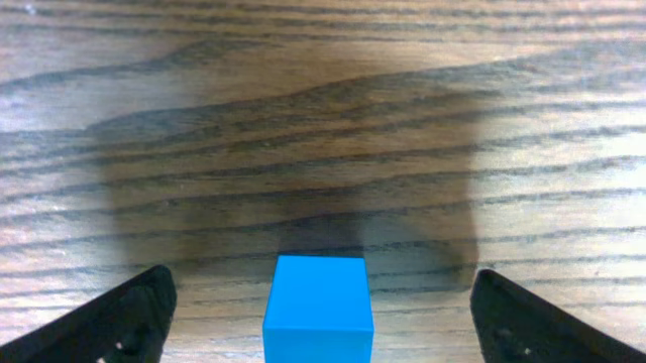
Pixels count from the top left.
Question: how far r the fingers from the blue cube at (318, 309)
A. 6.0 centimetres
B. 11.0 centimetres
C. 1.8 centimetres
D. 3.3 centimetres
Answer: C

